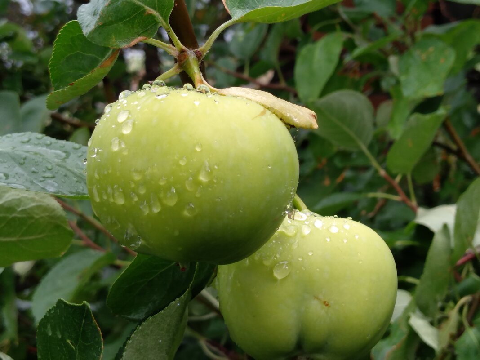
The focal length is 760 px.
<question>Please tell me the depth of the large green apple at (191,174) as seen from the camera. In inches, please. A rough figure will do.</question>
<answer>The depth of the large green apple at (191,174) is 10 in.</answer>
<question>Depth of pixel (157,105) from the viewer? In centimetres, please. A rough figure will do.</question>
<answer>The camera sees pixel (157,105) at a depth of 27 cm.</answer>
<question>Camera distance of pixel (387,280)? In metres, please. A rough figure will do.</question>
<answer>Pixel (387,280) is at a depth of 0.30 m.</answer>
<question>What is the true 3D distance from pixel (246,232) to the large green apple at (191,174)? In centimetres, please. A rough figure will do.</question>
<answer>A straight line from pixel (246,232) to the large green apple at (191,174) would be 3 cm long.</answer>
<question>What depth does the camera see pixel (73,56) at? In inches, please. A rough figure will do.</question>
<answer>Pixel (73,56) sits 12 in from the camera.</answer>
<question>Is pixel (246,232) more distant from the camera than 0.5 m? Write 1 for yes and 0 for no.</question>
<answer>0</answer>
